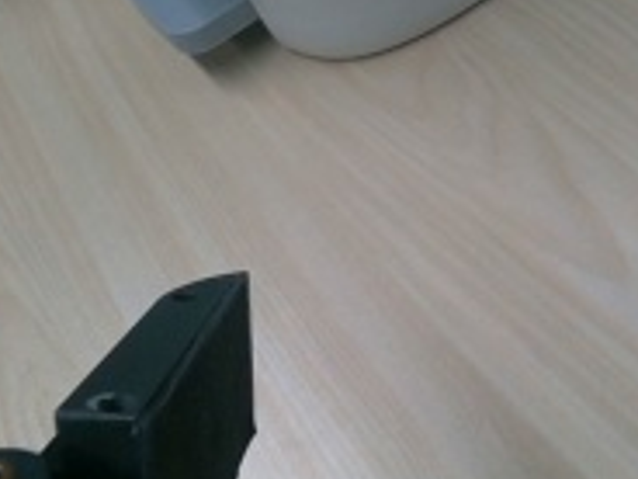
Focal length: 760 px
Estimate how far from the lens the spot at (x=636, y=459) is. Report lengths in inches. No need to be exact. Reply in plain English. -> The camera sees the spot at (x=636, y=459) at a depth of 7 in.
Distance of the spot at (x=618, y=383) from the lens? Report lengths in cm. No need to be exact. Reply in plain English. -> Relative to the camera, the spot at (x=618, y=383) sits at a depth of 19 cm.
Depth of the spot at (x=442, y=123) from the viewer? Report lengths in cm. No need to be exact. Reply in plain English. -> Relative to the camera, the spot at (x=442, y=123) sits at a depth of 26 cm.
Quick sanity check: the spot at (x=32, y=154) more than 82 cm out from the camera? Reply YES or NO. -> NO.
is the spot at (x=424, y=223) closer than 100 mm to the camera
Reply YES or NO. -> NO.
